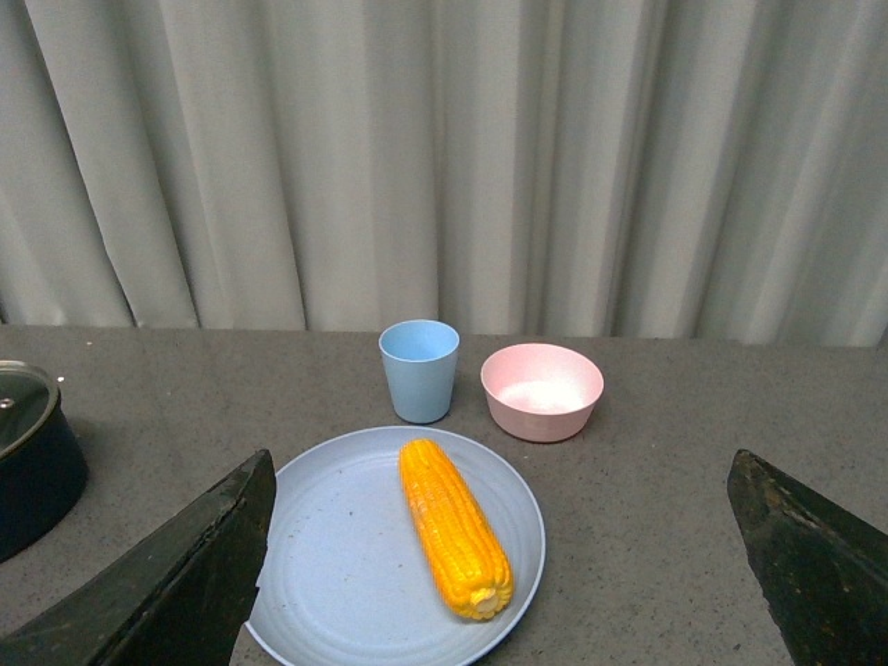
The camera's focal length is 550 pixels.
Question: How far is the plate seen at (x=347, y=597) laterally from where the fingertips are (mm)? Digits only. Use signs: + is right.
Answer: -76

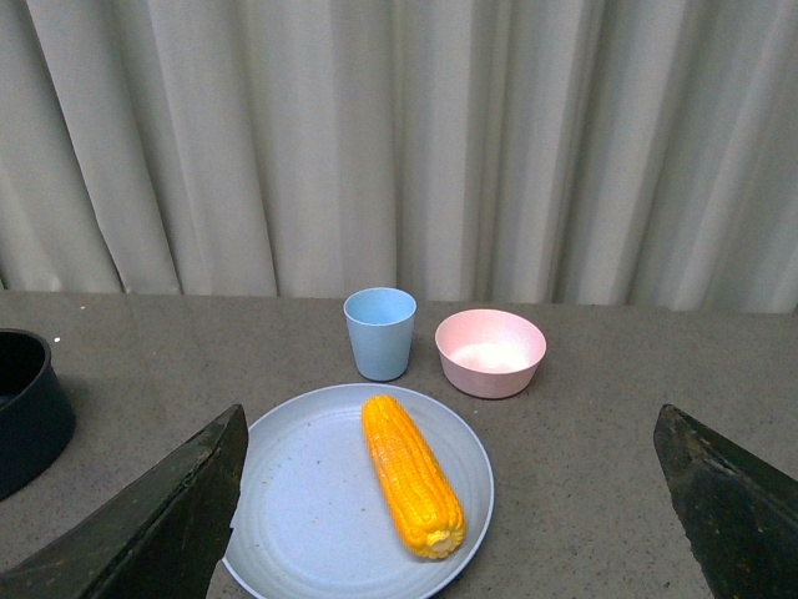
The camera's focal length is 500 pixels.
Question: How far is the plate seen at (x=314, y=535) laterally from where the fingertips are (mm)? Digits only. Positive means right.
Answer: -74

